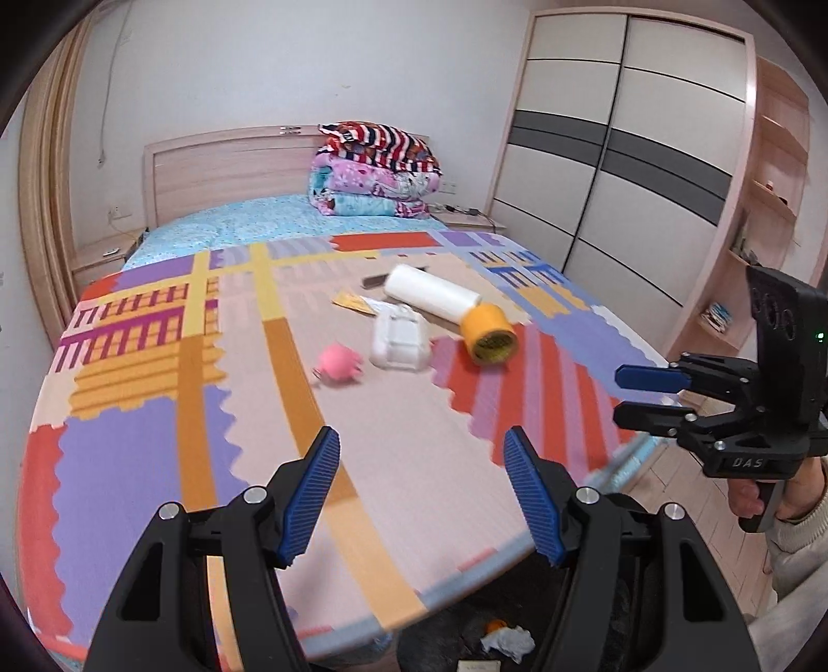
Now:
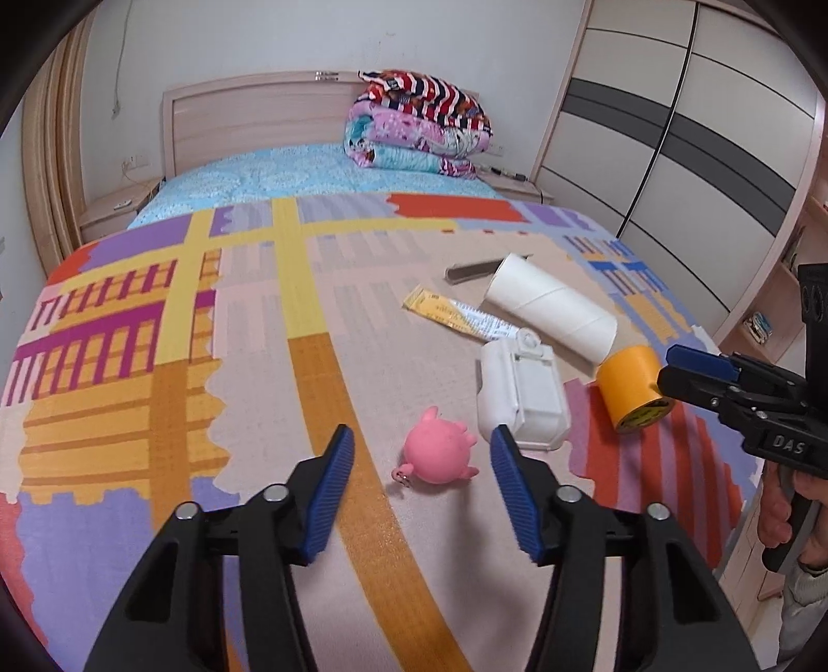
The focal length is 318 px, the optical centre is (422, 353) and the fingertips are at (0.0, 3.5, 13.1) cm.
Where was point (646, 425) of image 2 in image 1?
[504, 360]
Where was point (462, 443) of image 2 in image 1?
[350, 355]
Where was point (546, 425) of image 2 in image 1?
[408, 351]
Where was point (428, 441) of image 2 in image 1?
[332, 355]
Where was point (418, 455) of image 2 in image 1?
[325, 362]
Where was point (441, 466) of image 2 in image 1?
[338, 367]
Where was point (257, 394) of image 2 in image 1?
[244, 346]
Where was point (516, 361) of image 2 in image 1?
[392, 320]
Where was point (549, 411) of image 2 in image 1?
[410, 343]
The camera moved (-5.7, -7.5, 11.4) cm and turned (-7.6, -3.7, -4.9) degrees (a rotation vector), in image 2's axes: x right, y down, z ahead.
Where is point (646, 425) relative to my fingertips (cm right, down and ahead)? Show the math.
Same point in image 1: (504, 360)
Lens distortion: too large to triangulate
Depth by eye ≈ 17.4 cm
Right of the camera ≈ 15.3 cm
Down from the camera ≈ 4.9 cm
From the fingertips = (right, down, depth) - fingertips = (15.3, 4.9, 17.4) - (0.0, 3.5, 13.1) = (15.3, 1.4, 4.3) cm
Between the fingers? no
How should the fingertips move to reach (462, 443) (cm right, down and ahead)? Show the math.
Same point in image 1: (350, 355)
Lens distortion: small
Without the rotation = (350, 355) rotated by (7.6, 3.7, 4.9) degrees = (373, 308)
Parallax in y = 308 - 443 = -135 px
Pixels from centre = 308 - 353 = -45 px
Depth = (focal length * move down - pixels from centre * move ahead) / parallax = (318 * (-7.5) - (-45) * 11.4) / (-135) = (-2385 - (-513)) / (-135) = -1872 / (-135) = 13.9 cm
Right of the camera ≈ 1.8 cm
Down from the camera ≈ 4.1 cm
From the fingertips = (right, down, depth) - fingertips = (1.8, 4.1, 13.9) - (0.0, 3.5, 13.1) = (1.8, 0.6, 0.8) cm
Between the fingers? maybe
